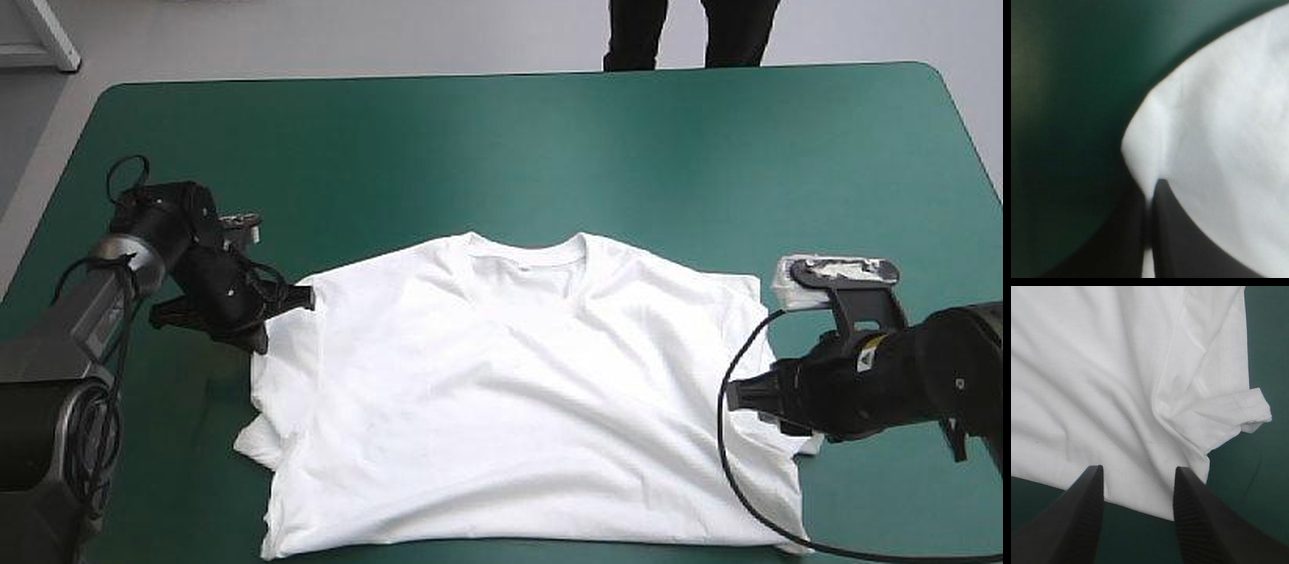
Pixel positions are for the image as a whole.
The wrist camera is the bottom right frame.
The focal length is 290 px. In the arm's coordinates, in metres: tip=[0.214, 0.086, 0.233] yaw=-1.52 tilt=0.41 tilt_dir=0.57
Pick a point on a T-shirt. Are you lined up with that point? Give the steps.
T-shirt: pixel (1066, 384)
Where the gripper would land: (1166, 449)
Error right in the picture ≈ -0.101 m
Error up in the picture ≈ 0.056 m
Picture right, in the arm's axes = (cos(yaw), sin(yaw)) = (cos(-1.52), sin(-1.52)) = (0.051, -0.999)
Picture up, in the arm's axes = (-sin(yaw), cos(yaw)) = (0.999, 0.051)
Move = error right × picture right + error up × picture up = -0.101 × (0.051, -0.999) + 0.056 × (0.999, 0.051) = (0.051, 0.104) m
Target = tip + move = (0.214, 0.086) + (0.051, 0.104) = (0.265, 0.190) m
Distance to move = √(0.051² + 0.104²) = 0.116 m
Lined up (within 0.02 m)? 0.116 ≥ 0.02, so no
